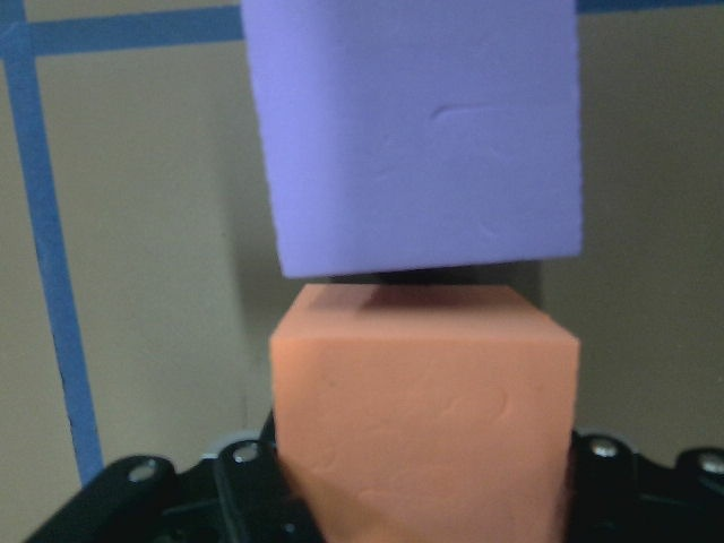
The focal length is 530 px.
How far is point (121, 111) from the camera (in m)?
0.163
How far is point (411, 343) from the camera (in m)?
0.103
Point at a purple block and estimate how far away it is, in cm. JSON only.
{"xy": [413, 136], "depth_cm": 10.0}
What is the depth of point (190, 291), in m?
0.175
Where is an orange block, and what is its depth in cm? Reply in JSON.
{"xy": [424, 406], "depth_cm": 10.5}
